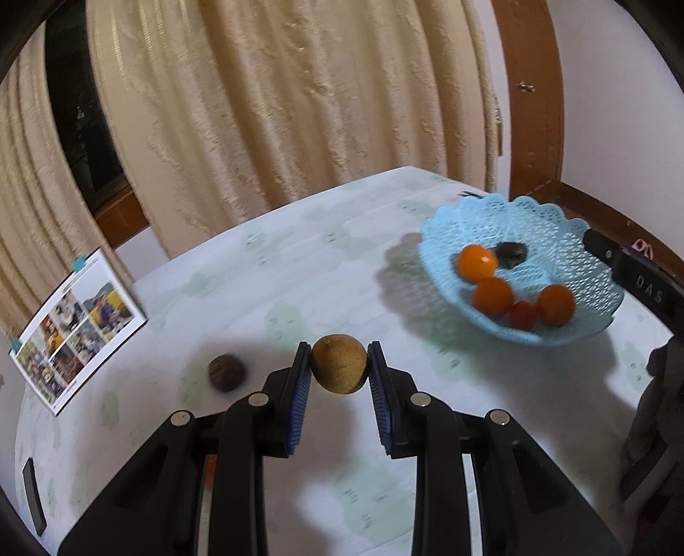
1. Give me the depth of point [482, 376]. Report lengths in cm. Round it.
18 cm.
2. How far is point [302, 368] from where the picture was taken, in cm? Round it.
10 cm.
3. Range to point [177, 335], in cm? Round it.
29 cm.
